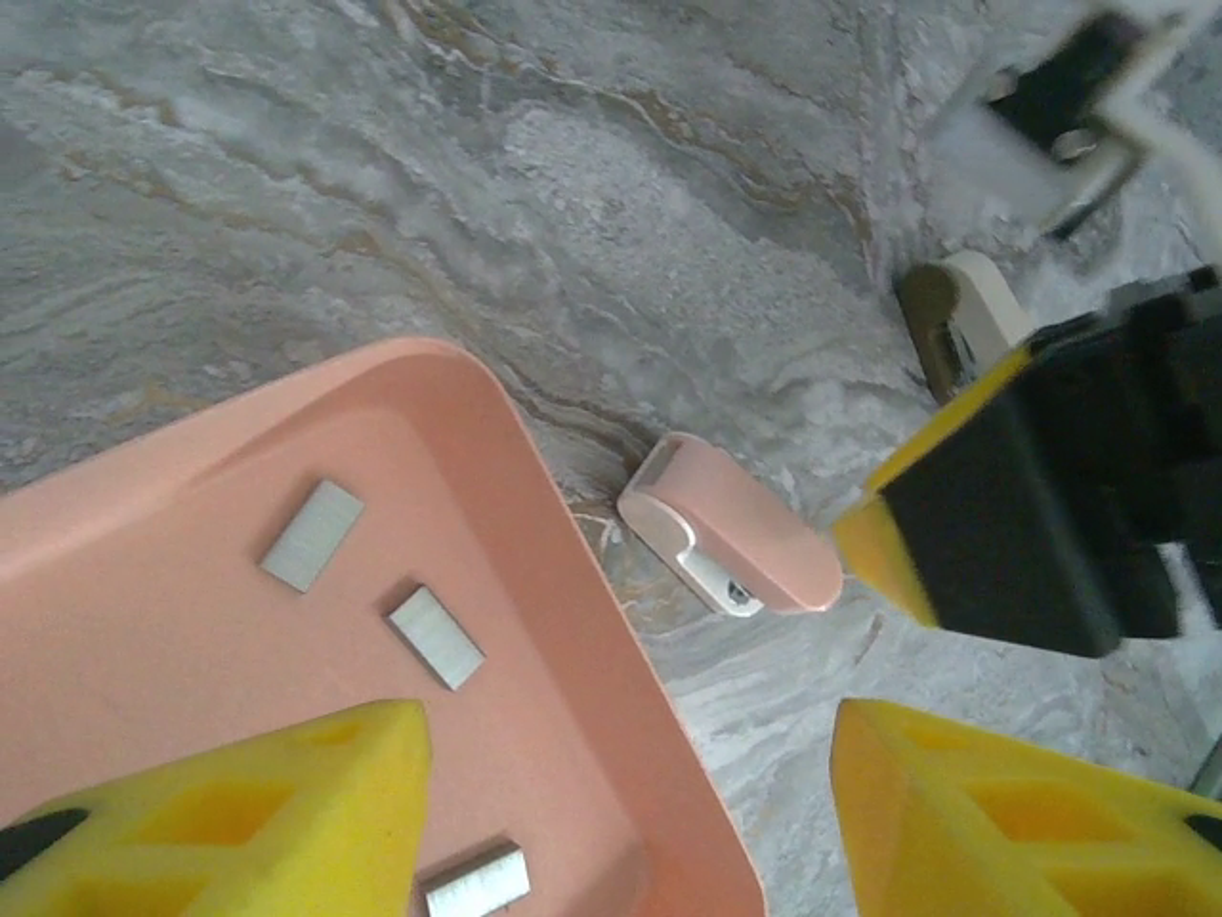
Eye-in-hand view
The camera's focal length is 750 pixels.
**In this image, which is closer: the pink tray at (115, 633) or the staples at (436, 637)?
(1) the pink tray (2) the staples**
1

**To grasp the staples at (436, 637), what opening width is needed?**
1.2 centimetres.

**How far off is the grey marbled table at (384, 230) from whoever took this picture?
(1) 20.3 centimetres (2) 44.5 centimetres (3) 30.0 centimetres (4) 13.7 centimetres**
1

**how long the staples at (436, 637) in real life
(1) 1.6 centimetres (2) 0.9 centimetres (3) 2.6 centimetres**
3

